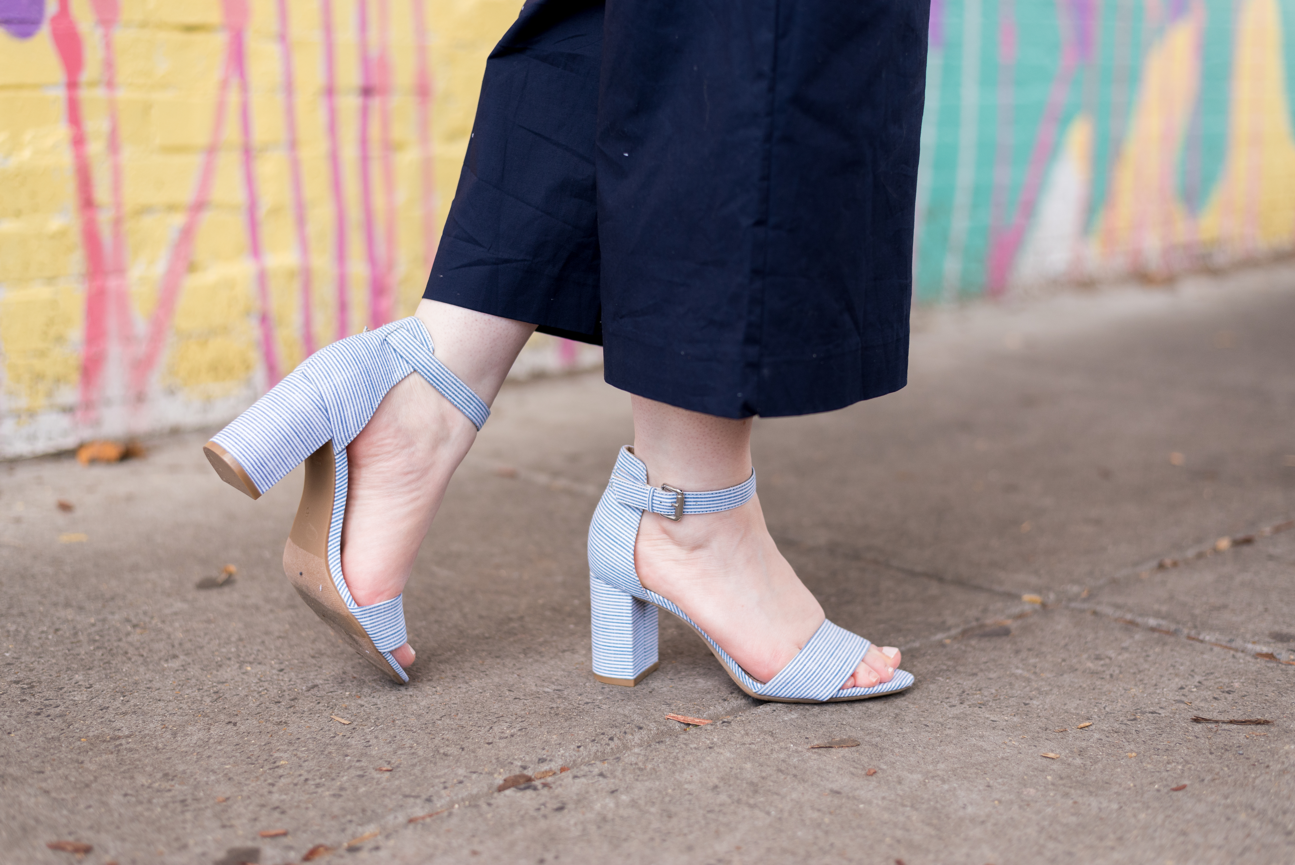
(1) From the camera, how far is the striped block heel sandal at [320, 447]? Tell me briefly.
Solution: The depth is 115 cm.
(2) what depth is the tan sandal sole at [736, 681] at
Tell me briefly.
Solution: Estimated at 120 cm.
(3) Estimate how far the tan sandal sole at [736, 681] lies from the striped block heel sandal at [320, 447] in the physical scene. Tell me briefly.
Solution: Close to 32 cm.
